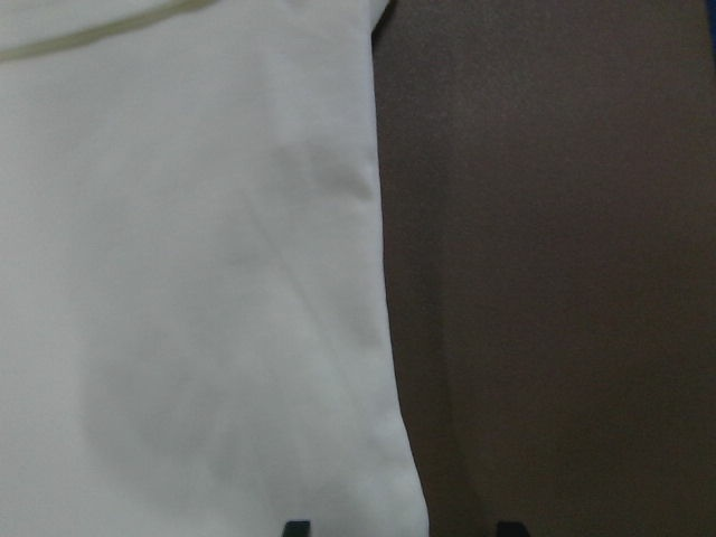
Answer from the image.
From where the picture was taken, pixel (x=95, y=289) is about 0.177 m away.
Looking through the camera, pixel (x=612, y=464) is about 0.161 m away.
Pixel (x=90, y=292) lies at roughly 0.178 m from the camera.
In this image, the depth of pixel (x=648, y=493) is roughly 0.160 m.
